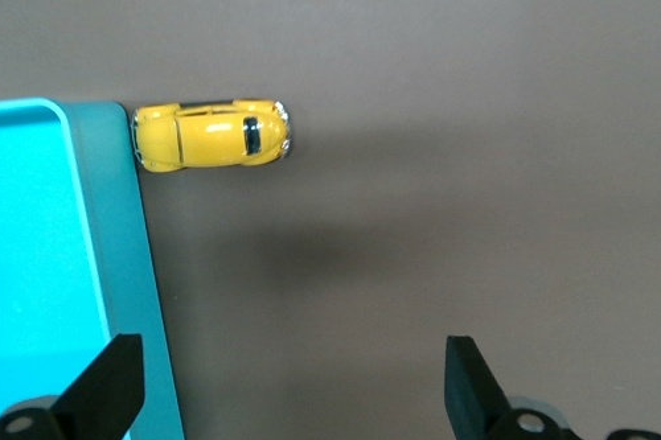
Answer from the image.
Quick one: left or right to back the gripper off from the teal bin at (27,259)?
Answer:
Right.
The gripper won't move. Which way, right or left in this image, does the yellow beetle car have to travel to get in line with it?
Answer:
Right.
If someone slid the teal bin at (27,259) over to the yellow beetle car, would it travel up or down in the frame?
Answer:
Up.
